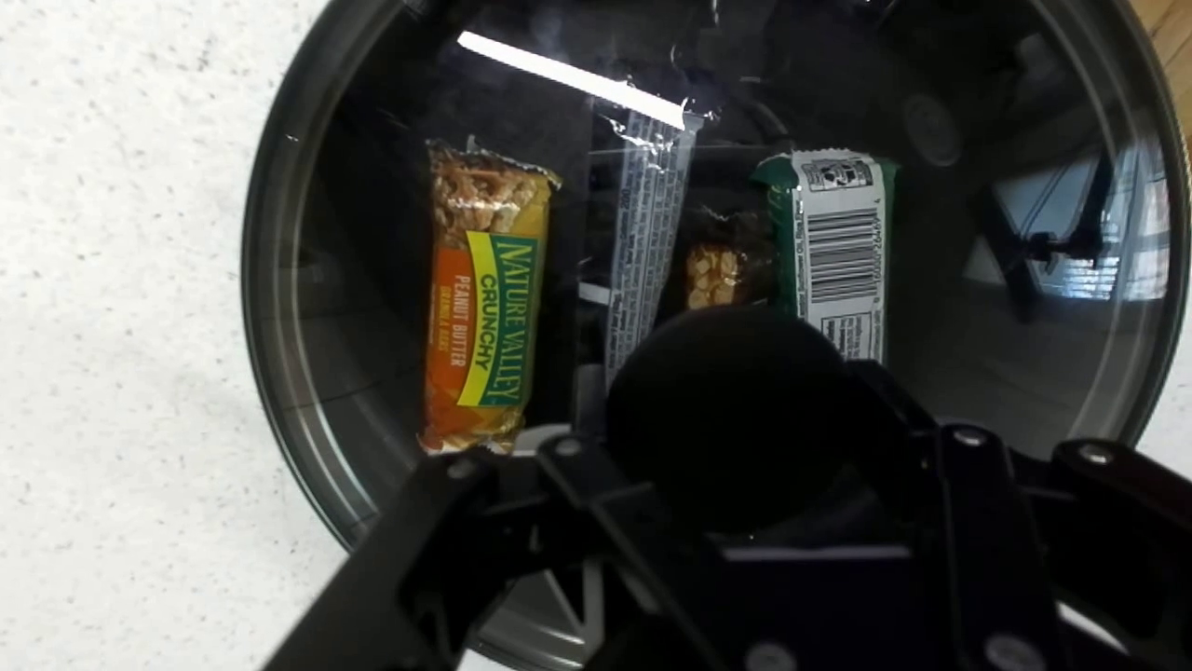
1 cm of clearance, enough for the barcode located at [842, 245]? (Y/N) N
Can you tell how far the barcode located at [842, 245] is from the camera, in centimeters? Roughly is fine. around 24 cm
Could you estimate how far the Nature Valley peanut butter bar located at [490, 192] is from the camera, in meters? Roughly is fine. around 0.24 m
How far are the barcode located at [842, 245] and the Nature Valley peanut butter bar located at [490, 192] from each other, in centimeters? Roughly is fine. around 13 cm
